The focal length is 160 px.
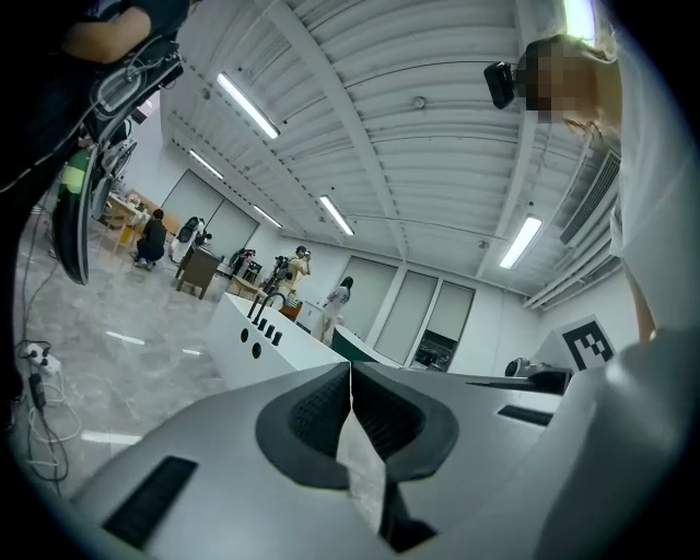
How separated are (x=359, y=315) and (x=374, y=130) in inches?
147.82

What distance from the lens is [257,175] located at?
135.95 inches

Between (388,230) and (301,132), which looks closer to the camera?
(301,132)

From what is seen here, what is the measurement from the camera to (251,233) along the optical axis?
531.4cm

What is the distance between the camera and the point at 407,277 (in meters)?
3.958

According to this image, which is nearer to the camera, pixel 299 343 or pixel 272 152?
pixel 299 343

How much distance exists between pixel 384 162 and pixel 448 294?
3003 mm

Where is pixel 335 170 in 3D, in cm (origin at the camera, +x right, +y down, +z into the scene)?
(-22.6, -184.8, 245.1)

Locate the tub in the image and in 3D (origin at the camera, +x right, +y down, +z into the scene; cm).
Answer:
(258,340), at (-60.5, 40.5, 99.3)

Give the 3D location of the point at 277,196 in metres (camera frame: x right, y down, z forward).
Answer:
(-2.039, -2.409, 4.199)

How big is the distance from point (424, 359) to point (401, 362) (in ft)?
1.646

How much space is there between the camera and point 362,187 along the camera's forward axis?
2.601 m

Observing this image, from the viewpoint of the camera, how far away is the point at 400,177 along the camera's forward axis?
2054mm

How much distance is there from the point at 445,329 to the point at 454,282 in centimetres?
106.9

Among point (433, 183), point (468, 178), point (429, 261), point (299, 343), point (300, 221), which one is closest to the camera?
point (299, 343)

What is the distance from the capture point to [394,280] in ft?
13.269

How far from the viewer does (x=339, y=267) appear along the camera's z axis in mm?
4888

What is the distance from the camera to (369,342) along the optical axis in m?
3.737
